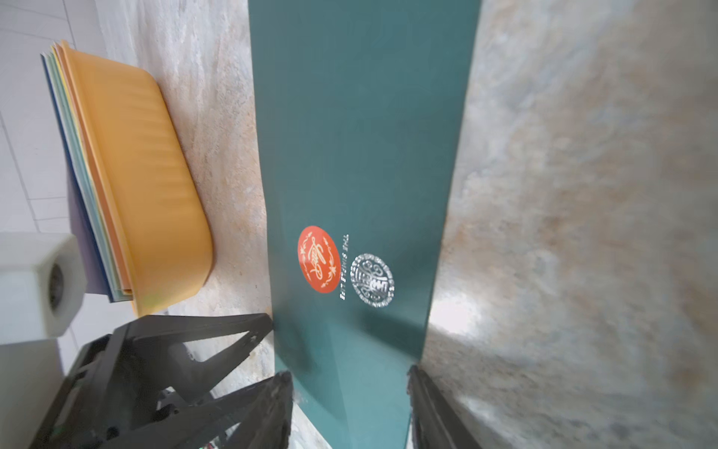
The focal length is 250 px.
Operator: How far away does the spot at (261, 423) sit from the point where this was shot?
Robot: approx. 6.7 cm
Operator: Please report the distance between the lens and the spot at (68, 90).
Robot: approx. 20.6 cm
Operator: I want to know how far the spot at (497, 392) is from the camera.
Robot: approx. 7.6 cm
